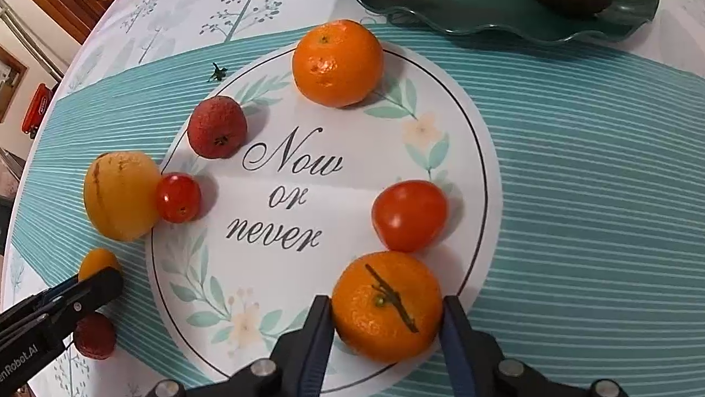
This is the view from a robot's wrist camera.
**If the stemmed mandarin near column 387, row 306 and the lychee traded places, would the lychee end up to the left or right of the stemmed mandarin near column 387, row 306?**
Right.

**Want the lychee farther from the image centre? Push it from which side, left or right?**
Right.

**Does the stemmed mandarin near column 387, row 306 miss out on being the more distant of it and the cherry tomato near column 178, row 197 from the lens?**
Yes.

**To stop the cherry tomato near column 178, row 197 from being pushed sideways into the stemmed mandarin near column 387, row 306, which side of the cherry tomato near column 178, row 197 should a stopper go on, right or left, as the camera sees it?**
Right.

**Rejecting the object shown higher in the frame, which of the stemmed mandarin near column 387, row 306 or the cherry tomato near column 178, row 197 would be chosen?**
The stemmed mandarin.

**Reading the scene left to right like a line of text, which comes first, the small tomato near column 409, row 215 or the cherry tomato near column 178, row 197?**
The cherry tomato.

